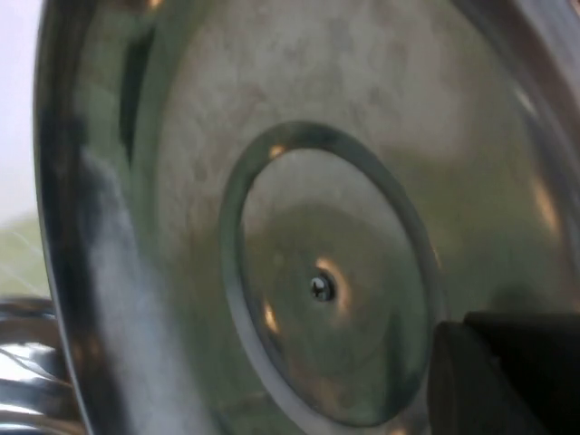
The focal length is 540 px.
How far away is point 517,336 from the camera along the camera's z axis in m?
0.093

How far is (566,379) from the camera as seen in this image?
0.274ft

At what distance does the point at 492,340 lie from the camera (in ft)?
0.320

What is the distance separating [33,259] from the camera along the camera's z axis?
615 mm

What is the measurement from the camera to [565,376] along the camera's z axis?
8.4 centimetres

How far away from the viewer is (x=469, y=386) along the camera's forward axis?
9.2cm

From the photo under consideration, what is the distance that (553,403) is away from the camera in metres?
0.085
